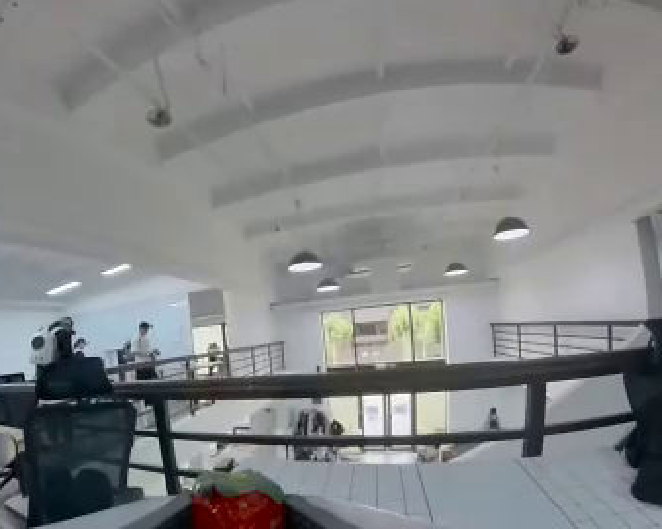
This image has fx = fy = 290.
- How far away from the viewer does the spot at pixel x=183, y=77 sit? Tell me briefly.
- Maybe 2.57 meters.
- Checking: how far is the spot at pixel x=261, y=175 from my camera right now? Tell me briefly.
- I'd say 4.71 meters.
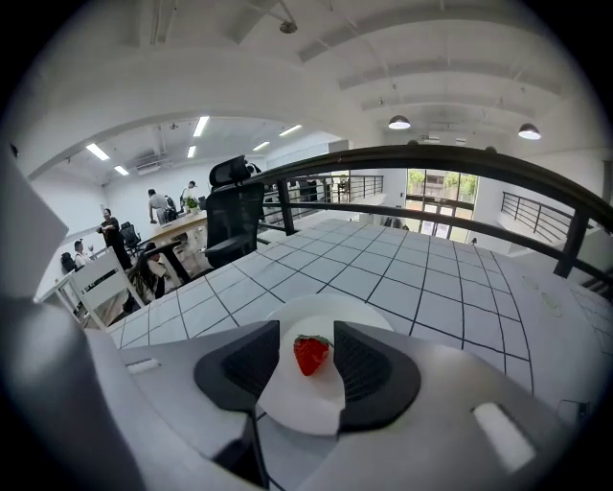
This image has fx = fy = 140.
- How far away from the viewer does the spot at pixel x=438, y=257 sit? Tell me briefly.
- Maybe 0.24 meters.
- Checking: how far is the spot at pixel x=356, y=200 from my camera right now? Tell me briefly.
- I'd say 4.90 meters.
